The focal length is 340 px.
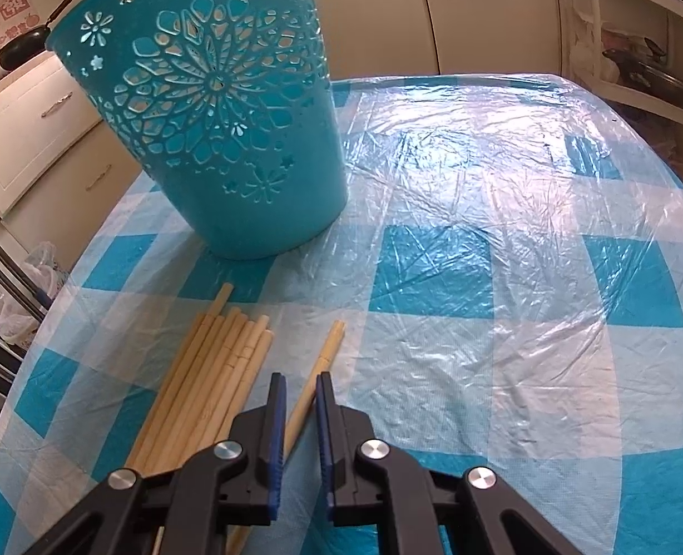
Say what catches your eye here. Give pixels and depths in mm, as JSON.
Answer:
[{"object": "teal cut-out basket", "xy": [219, 113], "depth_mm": 116}, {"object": "checked tablecloth", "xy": [497, 263], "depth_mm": 149}, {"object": "single chopstick", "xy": [327, 346], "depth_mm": 138}, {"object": "plastic bag", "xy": [49, 279], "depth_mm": 565}]

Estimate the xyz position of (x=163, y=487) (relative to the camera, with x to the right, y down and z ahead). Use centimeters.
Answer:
(-4.2, 5.1, 6.3)

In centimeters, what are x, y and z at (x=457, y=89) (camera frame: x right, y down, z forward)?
(11.3, -17.7, 27.6)

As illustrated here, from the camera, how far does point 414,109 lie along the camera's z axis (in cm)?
26.3

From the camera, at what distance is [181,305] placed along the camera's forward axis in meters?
0.17

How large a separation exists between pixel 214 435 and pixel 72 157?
119.7 centimetres

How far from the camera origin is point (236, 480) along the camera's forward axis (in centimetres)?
6.7

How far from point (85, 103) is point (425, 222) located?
1.25m

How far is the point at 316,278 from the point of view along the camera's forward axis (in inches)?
6.54

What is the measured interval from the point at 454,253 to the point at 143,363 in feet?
0.55

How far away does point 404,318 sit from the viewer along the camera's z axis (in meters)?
0.14

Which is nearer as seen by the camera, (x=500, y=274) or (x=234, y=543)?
(x=234, y=543)

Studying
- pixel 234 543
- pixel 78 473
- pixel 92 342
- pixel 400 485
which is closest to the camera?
pixel 400 485

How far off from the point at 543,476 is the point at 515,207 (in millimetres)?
136

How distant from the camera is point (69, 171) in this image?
2.723 ft

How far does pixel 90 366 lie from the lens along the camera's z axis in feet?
0.51

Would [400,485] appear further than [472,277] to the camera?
No

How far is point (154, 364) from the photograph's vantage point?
0.15 metres
